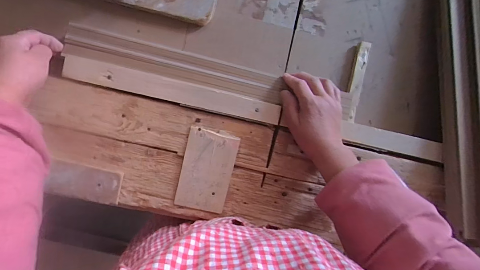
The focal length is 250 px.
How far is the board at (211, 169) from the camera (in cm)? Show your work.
Opposite edges: (215, 131), (197, 209)
Actual size ~ 13.0 cm
Size in pixels = sqrt((215 - 197)**2 + (209 - 131)**2) = 80 px
Depth = focal length * actual size / size in pixels = 250 * 13.0 / 80 = 40.6 cm
